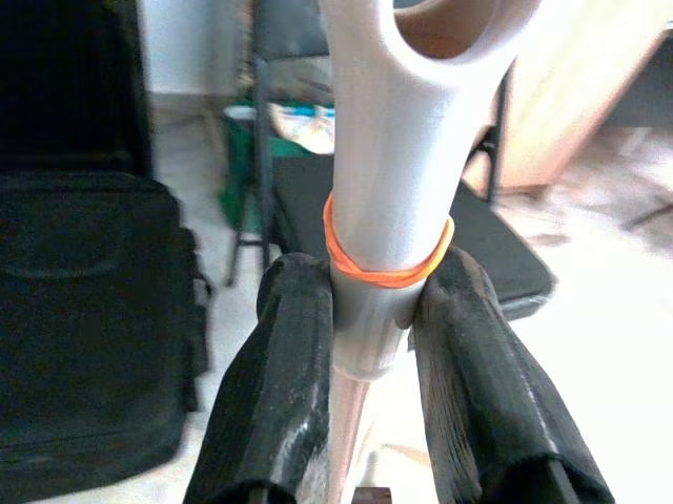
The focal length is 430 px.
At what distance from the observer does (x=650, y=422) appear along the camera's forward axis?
3.179 ft

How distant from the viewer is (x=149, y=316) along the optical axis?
61.4cm

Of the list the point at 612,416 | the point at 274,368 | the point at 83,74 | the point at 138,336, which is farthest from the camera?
the point at 612,416

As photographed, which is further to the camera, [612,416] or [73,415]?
[612,416]

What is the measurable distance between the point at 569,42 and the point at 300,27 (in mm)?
825

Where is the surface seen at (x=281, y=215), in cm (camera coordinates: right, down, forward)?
(-8.3, -4.6, 59.4)

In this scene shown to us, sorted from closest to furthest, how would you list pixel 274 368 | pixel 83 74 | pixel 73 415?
pixel 274 368 → pixel 73 415 → pixel 83 74

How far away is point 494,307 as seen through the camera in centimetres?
7.3

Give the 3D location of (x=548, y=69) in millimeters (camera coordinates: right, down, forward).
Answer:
(527, -457, 1094)

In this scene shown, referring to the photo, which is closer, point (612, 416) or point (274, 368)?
point (274, 368)

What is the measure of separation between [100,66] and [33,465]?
2.175 ft

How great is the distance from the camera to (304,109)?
1090 millimetres

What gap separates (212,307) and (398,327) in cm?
87.5

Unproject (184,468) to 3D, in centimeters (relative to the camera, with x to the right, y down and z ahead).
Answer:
(-25.7, 36.1, 70.0)

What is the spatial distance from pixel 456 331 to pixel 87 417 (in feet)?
1.884

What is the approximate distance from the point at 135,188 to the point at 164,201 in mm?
59

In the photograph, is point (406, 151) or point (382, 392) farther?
point (382, 392)

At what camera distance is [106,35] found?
762mm

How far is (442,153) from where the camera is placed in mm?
62

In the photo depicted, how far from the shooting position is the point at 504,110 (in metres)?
0.730

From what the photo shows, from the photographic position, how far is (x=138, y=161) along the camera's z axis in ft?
2.916

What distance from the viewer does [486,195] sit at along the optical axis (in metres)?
0.774

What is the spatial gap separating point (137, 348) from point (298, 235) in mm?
266
